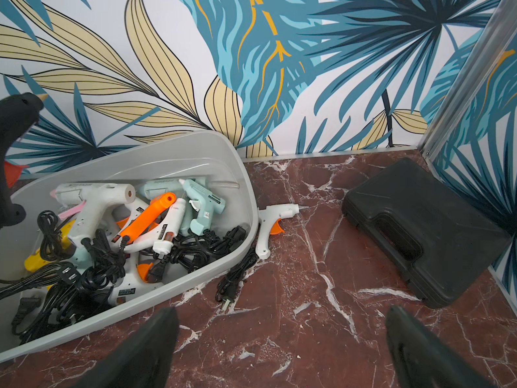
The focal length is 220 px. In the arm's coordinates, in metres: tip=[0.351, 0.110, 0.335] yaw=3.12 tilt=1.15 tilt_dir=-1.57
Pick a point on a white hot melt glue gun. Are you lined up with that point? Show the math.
White hot melt glue gun: at (284, 211)
Spot straight below the gripper: (288, 367)
Gap right in the image ≈ -0.006 m
Gap up in the image ≈ 0.251 m
Image right, in the arm's axes = (cos(yaw), sin(yaw)) = (cos(3.12), sin(3.12)) = (-1.000, 0.022)
Image up, in the arm's axes = (-sin(yaw), cos(yaw)) = (-0.022, -1.000)
Move = gap right · image right + gap up · image up = -0.006 · (-1.000, 0.022) + 0.251 · (-0.022, -1.000) = (0.000, -0.251) m
New position = tip + move = (0.351, 0.110) + (0.000, -0.251) = (0.351, -0.141) m
Length of the move = √(0.000² + (-0.251)²) = 0.251 m
Lined up (within 0.02 m)? 0.251 ≥ 0.02, so no
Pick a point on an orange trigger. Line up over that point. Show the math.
Orange trigger: at (275, 230)
Spot straight below the gripper: (288, 367)
Gap right in the image ≈ -0.025 m
Gap up in the image ≈ 0.215 m
Image right, in the arm's axes = (cos(yaw), sin(yaw)) = (cos(3.12), sin(3.12)) = (-1.000, 0.022)
Image up, in the arm's axes = (-sin(yaw), cos(yaw)) = (-0.022, -1.000)
Move = gap right · image right + gap up · image up = -0.025 · (-1.000, 0.022) + 0.215 · (-0.022, -1.000) = (0.020, -0.216) m
New position = tip + move = (0.351, 0.110) + (0.020, -0.216) = (0.371, -0.106) m
Length of the move = √(0.020² + (-0.216)²) = 0.217 m
Lined up before the move (within 0.02 m)? 0.217 ≥ 0.02, so no
